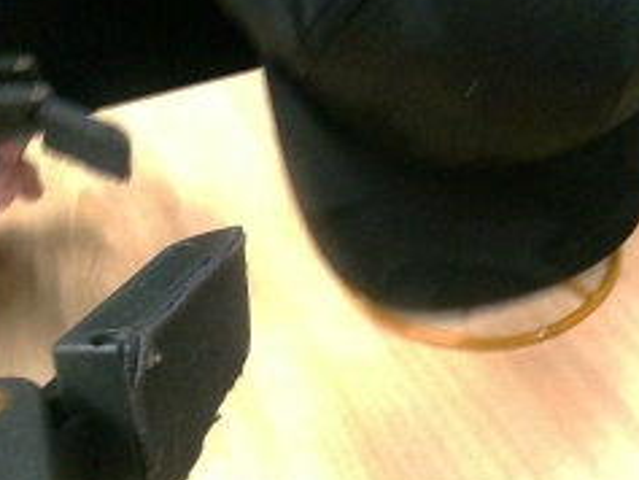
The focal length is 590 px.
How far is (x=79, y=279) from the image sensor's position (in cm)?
32.4

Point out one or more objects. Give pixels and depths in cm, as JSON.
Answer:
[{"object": "brim", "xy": [478, 230], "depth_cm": 26.3}]

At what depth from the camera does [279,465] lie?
23.3 cm

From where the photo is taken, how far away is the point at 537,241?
0.872 ft

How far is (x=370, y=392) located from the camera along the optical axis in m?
0.251

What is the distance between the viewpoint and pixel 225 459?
0.238 meters

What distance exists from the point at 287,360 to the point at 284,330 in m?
0.017

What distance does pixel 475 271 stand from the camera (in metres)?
0.270

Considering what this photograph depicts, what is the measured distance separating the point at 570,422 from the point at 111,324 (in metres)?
0.209

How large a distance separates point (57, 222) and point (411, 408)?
0.233 metres

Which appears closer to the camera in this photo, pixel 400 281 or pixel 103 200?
pixel 400 281

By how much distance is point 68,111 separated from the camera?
0.270m

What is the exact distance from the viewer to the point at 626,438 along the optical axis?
0.218m

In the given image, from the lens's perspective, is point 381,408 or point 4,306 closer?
point 381,408

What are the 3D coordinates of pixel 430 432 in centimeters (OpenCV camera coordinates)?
(4.5, 7.8, 23.3)

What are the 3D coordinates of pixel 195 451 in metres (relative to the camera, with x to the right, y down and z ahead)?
(-0.016, 0.029, 0.083)

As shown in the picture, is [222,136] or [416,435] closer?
[416,435]

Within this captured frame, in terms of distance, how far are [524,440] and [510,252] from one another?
0.087 meters
